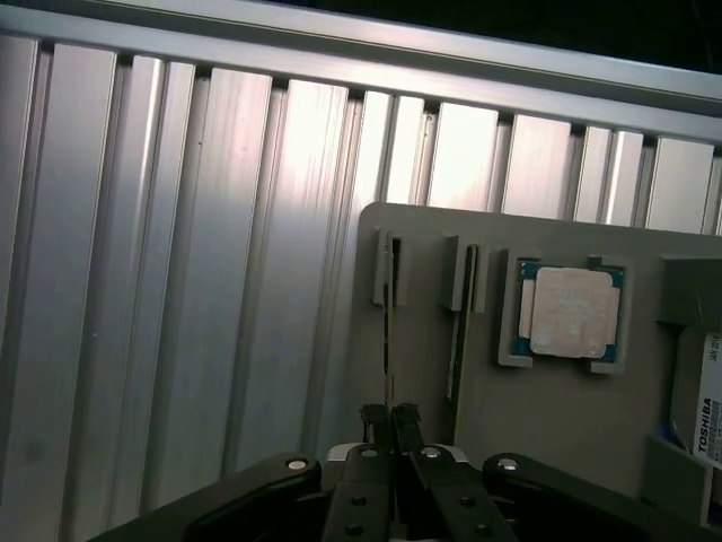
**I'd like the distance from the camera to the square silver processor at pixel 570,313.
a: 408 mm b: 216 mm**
b

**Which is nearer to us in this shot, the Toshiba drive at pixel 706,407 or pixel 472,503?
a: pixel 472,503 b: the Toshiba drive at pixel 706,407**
a

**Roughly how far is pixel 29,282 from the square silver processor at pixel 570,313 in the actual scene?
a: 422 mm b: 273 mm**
b

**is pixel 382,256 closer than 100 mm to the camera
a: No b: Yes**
a

